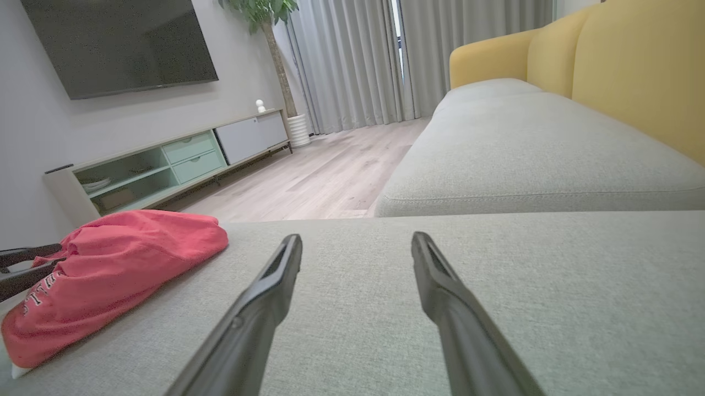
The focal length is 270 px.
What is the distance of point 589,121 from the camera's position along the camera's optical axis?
634mm

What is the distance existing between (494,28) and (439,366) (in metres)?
3.538

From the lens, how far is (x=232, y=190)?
2.207 meters

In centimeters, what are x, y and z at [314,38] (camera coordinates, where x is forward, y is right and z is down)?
(338.9, -48.0, -229.3)

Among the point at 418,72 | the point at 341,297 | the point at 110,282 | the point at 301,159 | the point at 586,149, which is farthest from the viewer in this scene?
the point at 418,72

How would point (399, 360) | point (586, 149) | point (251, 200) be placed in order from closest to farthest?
point (399, 360) < point (586, 149) < point (251, 200)

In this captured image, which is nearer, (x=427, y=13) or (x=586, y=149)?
(x=586, y=149)

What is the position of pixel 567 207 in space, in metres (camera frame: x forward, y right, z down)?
(0.420, 0.338, -0.021)

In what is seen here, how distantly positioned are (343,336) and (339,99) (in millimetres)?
3838

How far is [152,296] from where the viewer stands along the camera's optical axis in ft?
1.025

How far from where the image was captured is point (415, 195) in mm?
526

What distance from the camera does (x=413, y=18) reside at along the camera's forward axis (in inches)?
115.01

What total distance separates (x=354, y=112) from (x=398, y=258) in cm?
367.8

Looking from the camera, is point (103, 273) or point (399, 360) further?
point (103, 273)

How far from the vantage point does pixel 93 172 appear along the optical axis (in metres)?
1.666

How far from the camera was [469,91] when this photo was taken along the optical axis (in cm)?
172.8

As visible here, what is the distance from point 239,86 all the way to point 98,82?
1.323 metres

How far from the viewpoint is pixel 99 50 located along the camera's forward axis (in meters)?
1.673

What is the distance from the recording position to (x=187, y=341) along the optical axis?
23.1cm

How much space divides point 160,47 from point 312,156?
57.09 inches

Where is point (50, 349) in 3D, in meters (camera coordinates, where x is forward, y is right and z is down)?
(0.243, -0.289, 0.124)

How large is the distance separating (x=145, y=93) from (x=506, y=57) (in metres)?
2.803
